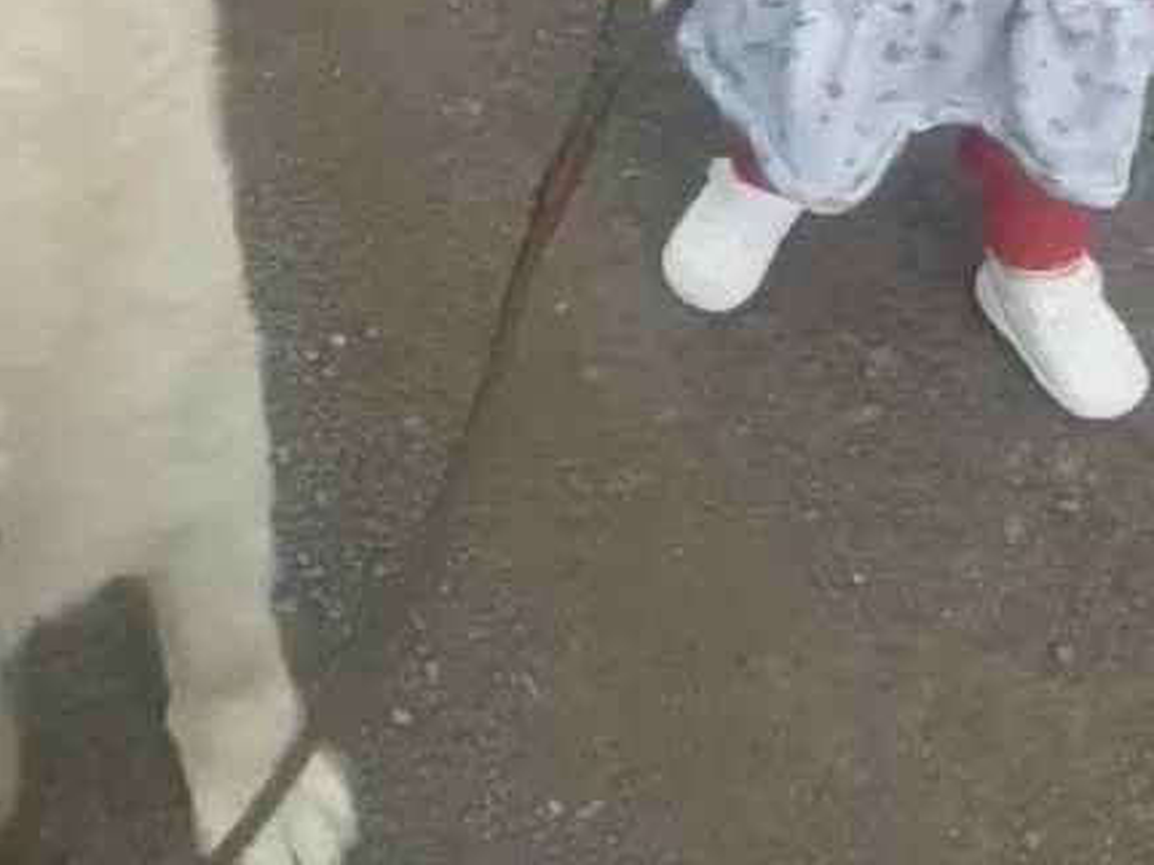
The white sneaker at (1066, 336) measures 0.06 meters across.
